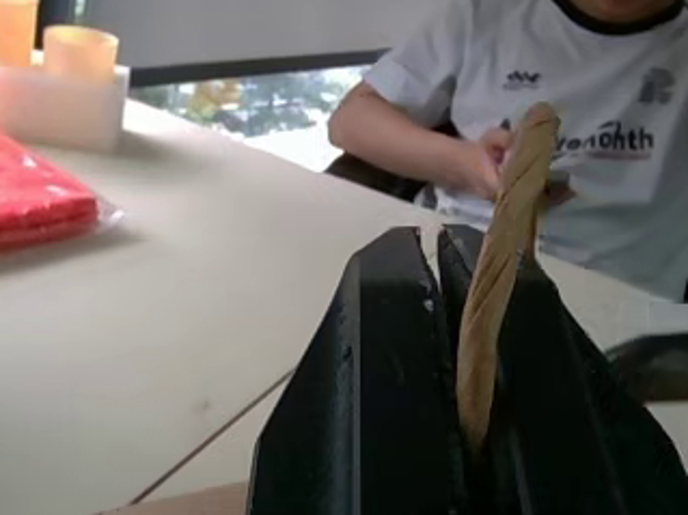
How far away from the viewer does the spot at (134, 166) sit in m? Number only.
0.686
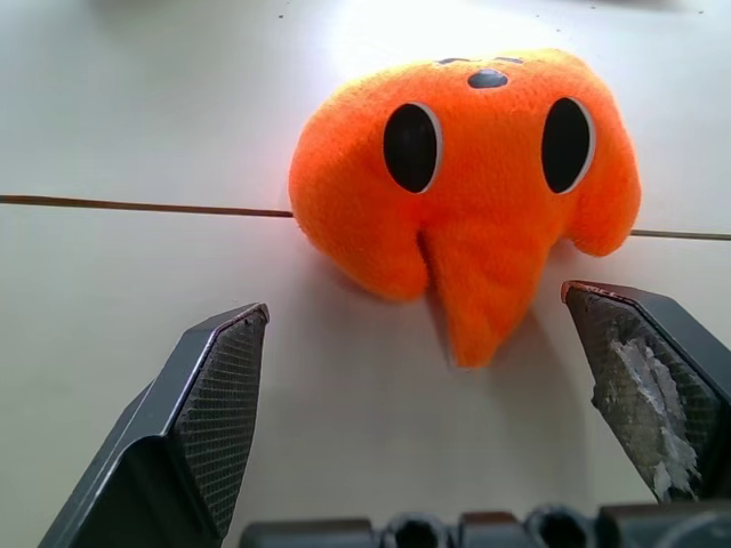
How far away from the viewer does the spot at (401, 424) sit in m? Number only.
0.112
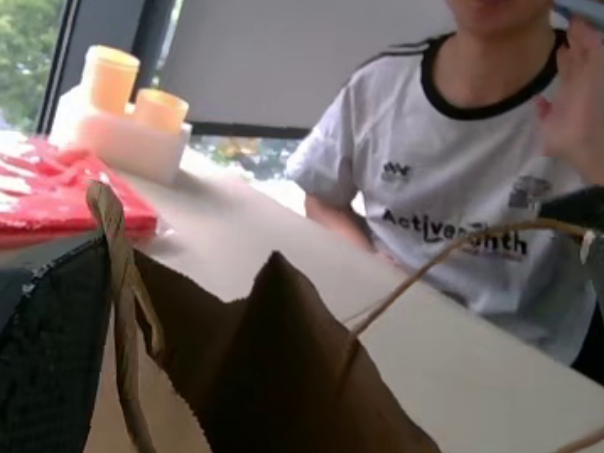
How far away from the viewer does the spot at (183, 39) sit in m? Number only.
1.076
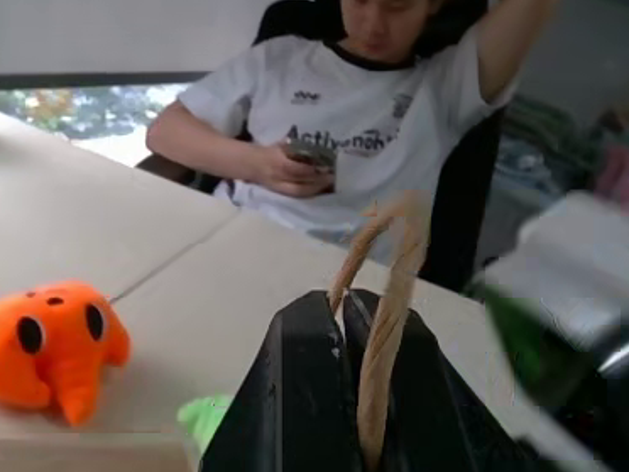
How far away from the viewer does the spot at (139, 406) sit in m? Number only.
0.360
